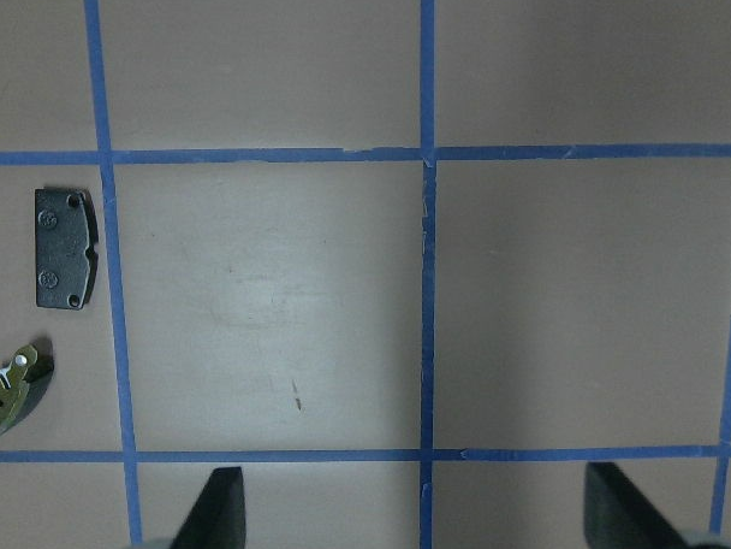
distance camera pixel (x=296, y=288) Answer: 43.2 cm
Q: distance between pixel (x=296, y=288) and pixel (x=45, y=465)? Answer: 25.9 cm
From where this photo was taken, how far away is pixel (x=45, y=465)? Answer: 46.0 cm
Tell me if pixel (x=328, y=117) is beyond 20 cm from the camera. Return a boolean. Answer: true
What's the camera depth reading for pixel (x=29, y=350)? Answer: 43.0 cm
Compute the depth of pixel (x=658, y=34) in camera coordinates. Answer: 39.5 cm
